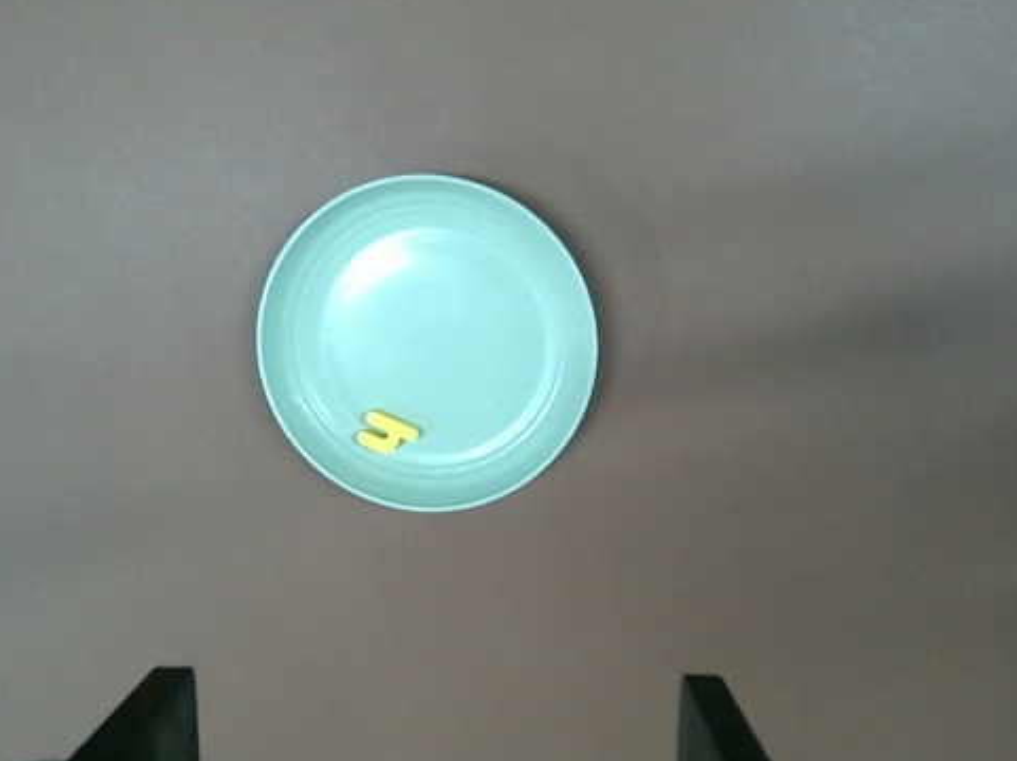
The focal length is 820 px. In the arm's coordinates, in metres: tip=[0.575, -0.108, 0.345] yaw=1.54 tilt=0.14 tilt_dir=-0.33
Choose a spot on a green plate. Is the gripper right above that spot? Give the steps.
Green plate: at (455, 311)
Going straight down, the gripper lands at: (499, 382)
Offset right in the picture ≈ -0.026 m
Offset up in the picture ≈ 0.044 m
Picture right, in the arm's axes = (cos(yaw), sin(yaw)) = (cos(1.54), sin(1.54)) = (0.031, 1.000)
Picture up, in the arm's axes = (-sin(yaw), cos(yaw)) = (-1.000, 0.031)
Move = offset right · picture right + offset up · picture up = -0.026 · (0.031, 1.000) + 0.044 · (-1.000, 0.031) = (-0.045, -0.025) m
Target = tip + move = (0.575, -0.108) + (-0.045, -0.025) = (0.530, -0.133) m
Length of the move = √((-0.045)² + (-0.025)²) = 0.051 m
Lined up (within 0.02 m)? 0.051 ≥ 0.02, so no
